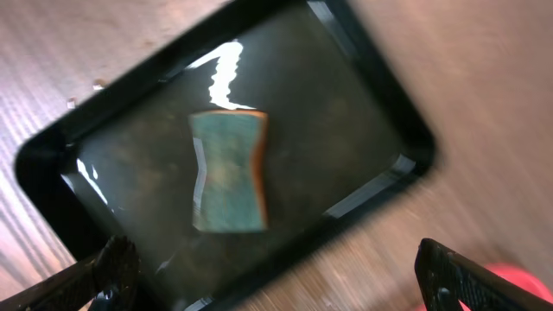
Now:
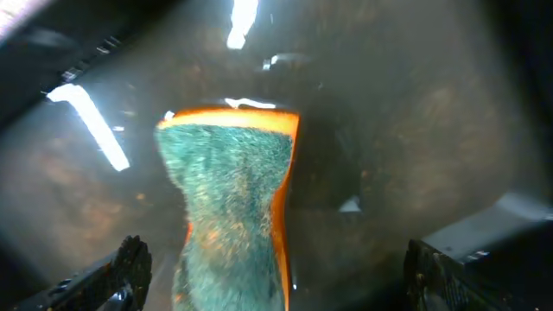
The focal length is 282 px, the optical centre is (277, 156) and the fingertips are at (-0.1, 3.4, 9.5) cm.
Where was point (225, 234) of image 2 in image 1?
[227, 172]
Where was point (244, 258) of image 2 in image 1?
[238, 185]
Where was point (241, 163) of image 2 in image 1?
[236, 132]
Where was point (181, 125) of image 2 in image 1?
[206, 114]
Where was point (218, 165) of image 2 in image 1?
[224, 133]
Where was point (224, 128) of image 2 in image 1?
[228, 114]
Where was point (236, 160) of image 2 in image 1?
[234, 130]
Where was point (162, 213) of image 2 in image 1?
[184, 177]
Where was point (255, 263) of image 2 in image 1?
[241, 189]
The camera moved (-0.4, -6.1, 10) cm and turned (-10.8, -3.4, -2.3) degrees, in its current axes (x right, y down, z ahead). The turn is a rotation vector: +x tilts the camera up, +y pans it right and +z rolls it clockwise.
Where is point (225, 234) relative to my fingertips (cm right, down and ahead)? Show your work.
In image 1: (227, 172)
Lens distortion: small
Corrected for the turn = (227, 172) rotated by (10.8, 3.4, 2.3) degrees = (244, 117)
Disparity in y = 117 - 234 = -117 px
Pixels from centre = 117 - 156 = -39 px
Depth = (focal length * move down - pixels from centre * move ahead) / disparity = (282 * (-6.1) - (-39) * 10) / (-117) = (-1720.2 - (-390)) / (-117) = -1330.2 / (-117) = 11.4 cm
Right of the camera = (x - centre x) * depth / focal length = (225 - 277) * 11.4 / 282 = -2.1 cm
Down from the camera = (y - centre y) * depth / focal length = (234 - 156) * 11.4 / 282 = 3.2 cm
From the fingertips = (right, down, depth) - fingertips = (-2.1, 3.2, 11.4) - (-0.1, 3.4, 9.5) = (-2.0, -0.2, 1.9) cm
Between the fingers? no
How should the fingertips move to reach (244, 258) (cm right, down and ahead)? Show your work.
In image 1: (238, 185)
Lens distortion: small
Corrected for the turn = (238, 185) rotated by (10.8, 3.4, 2.3) degrees = (255, 130)
Disparity in y = 130 - 258 = -128 px
Pixels from centre = 130 - 156 = -26 px
Depth = (focal length * move down - pixels from centre * move ahead) / disparity = (282 * (-6.1) - (-26) * 10) / (-128) = (-1720.2 - (-260)) / (-128) = -1460.2 / (-128) = 11.4 cm
Right of the camera = (x - centre x) * depth / focal length = (244 - 277) * 11.4 / 282 = -1.3 cm
Down from the camera = (y - centre y) * depth / focal length = (258 - 156) * 11.4 / 282 = 4.1 cm
From the fingertips = (right, down, depth) - fingertips = (-1.3, 4.1, 11.4) - (-0.1, 3.4, 9.5) = (-1.2, 0.7, 1.9) cm
Between the fingers? maybe
